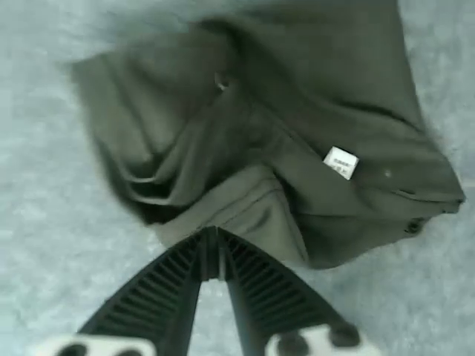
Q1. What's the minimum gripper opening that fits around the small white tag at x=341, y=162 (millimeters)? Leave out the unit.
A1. 11

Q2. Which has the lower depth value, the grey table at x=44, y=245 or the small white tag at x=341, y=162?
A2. small white tag

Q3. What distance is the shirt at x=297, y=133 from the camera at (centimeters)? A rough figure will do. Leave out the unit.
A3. 18

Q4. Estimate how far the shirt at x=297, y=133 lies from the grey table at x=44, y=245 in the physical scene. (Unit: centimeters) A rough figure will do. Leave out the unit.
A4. 18

